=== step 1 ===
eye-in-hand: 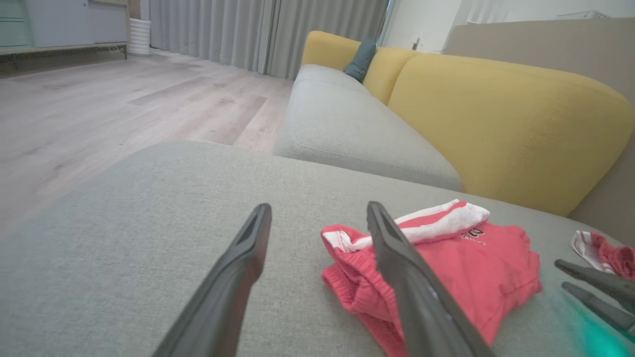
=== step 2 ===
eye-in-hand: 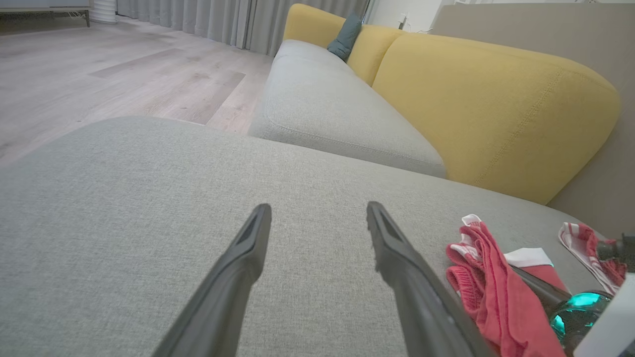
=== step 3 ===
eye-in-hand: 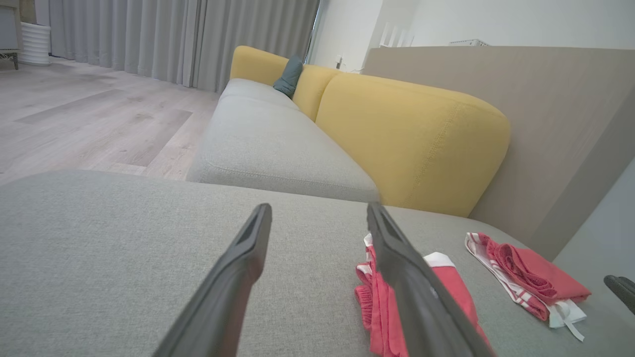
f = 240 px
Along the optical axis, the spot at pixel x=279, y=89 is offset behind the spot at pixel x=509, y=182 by 158 centimetres.
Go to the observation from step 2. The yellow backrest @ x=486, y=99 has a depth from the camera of 66 centimetres.
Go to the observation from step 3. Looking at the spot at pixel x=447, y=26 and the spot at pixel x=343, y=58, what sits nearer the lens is the spot at pixel x=447, y=26.
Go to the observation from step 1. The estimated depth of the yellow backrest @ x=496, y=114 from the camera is 70 centimetres.
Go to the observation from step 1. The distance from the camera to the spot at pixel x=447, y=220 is 30 centimetres.
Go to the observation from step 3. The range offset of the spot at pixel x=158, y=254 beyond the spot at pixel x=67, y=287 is 6 centimetres.
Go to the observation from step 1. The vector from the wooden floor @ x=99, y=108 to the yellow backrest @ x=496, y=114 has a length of 184 centimetres.
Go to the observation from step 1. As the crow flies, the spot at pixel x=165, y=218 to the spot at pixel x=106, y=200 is 8 centimetres.
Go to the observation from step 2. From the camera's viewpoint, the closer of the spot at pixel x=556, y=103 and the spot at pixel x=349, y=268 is the spot at pixel x=349, y=268.
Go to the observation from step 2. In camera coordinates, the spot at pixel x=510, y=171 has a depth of 63 centimetres.
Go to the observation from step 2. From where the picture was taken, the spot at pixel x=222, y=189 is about 26 centimetres away.
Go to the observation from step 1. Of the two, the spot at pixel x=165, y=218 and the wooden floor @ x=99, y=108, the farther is the wooden floor @ x=99, y=108.
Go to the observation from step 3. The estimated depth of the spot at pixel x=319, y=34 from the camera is 304 centimetres.
